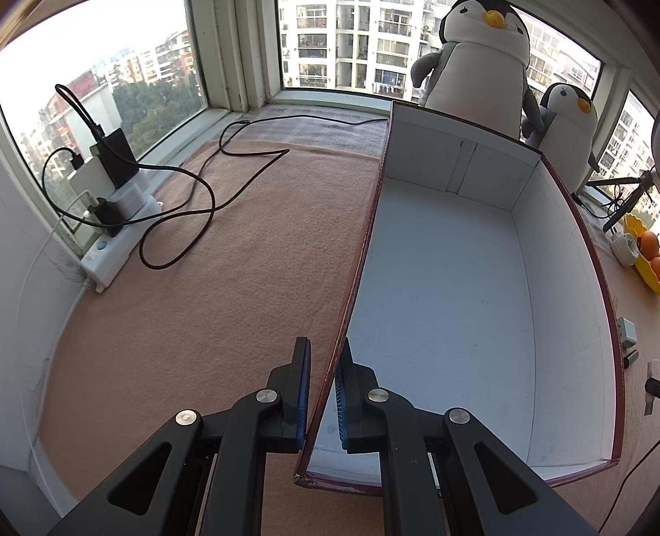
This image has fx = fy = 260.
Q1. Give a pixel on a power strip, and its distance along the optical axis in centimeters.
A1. (113, 250), 21 cm

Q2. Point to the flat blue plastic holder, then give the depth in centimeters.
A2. I don't see any flat blue plastic holder in this image.

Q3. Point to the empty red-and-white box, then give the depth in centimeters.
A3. (437, 300), 22 cm

